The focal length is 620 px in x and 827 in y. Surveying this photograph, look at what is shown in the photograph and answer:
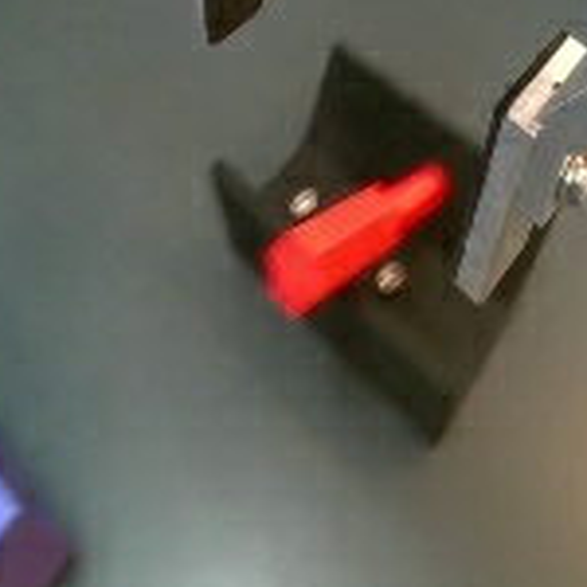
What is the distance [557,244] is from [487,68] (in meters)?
0.088

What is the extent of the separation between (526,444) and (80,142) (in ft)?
0.830

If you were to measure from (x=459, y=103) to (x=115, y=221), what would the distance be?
186 millimetres

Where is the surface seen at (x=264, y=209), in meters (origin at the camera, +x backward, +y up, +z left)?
(-0.249, 0.026, 0.012)

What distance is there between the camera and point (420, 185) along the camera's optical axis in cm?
26.1

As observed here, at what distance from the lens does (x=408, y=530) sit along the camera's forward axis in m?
0.247

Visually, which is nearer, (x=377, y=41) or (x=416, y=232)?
(x=416, y=232)

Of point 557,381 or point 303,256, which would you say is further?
point 557,381

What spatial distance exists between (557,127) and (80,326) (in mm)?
246

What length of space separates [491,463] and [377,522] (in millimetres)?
50

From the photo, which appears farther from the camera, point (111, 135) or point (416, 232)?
point (111, 135)

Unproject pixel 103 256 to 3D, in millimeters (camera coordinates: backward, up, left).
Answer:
(-307, 14, 95)

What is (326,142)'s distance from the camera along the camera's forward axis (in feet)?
1.004

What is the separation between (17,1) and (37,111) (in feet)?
0.251

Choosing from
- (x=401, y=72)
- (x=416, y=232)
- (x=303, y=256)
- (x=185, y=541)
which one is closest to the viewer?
(x=303, y=256)

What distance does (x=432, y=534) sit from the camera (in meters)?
0.246

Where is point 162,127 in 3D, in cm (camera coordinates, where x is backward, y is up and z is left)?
(-33.4, 6.9, 7.2)

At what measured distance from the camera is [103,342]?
0.290 meters

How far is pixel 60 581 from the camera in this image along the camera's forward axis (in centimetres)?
25.3

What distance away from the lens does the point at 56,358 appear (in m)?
0.289

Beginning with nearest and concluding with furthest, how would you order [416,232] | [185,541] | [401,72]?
[185,541] < [416,232] < [401,72]

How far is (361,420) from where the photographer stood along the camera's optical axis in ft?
0.869

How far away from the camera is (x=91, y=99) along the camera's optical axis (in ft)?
1.135
